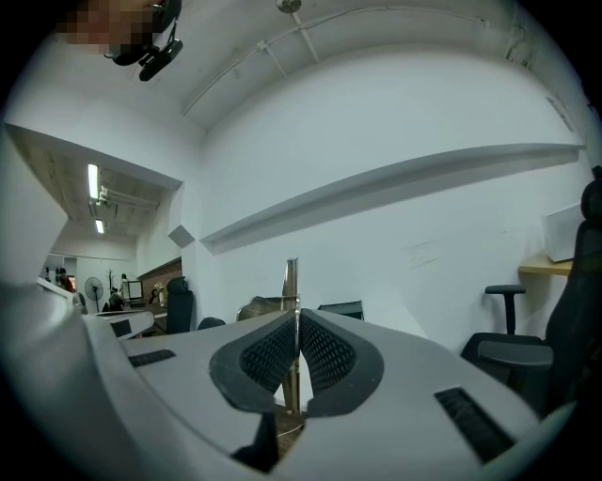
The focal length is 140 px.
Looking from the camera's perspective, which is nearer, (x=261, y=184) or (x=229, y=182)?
(x=261, y=184)

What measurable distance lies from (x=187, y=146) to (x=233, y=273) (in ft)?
5.663

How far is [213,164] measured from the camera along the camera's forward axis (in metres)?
1.313

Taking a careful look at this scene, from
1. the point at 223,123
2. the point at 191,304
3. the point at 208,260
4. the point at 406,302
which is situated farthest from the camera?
the point at 223,123

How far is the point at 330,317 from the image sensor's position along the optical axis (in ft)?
0.295

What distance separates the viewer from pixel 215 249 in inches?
52.30

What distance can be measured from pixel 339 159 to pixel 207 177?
1391 millimetres

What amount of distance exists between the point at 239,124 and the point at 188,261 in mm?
1582

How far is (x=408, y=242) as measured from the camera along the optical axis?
676 mm

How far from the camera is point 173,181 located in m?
1.192

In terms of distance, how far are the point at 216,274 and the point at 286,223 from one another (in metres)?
0.921

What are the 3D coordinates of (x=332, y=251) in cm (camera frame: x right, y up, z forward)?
(19.5, -8.1, 85.2)

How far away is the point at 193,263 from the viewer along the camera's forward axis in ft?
3.911

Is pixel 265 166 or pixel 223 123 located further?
pixel 223 123

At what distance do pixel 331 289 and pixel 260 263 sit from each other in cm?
57.1

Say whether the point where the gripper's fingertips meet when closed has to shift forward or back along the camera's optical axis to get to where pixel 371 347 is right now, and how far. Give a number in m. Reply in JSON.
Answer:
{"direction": "back", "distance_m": 0.053}

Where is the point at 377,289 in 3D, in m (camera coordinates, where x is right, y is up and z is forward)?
(0.434, -0.292, 0.715)

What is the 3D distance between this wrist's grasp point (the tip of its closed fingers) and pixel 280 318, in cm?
1.8

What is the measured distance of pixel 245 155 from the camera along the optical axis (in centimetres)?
107.8

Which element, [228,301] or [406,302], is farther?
[228,301]

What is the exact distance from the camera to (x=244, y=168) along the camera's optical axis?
41.60 inches

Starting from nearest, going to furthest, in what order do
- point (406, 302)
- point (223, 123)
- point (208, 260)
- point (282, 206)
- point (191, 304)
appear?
point (406, 302) → point (282, 206) → point (191, 304) → point (208, 260) → point (223, 123)

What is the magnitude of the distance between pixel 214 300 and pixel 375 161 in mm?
1678

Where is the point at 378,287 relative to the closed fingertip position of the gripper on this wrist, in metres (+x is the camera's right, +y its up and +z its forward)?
(0.445, -0.222, 0.608)

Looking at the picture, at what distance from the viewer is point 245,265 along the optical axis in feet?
3.706

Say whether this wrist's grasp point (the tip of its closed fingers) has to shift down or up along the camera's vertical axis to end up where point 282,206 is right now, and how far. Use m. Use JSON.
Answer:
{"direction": "up", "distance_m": 0.263}

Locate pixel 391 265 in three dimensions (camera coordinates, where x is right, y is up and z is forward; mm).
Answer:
(507, -152, 702)
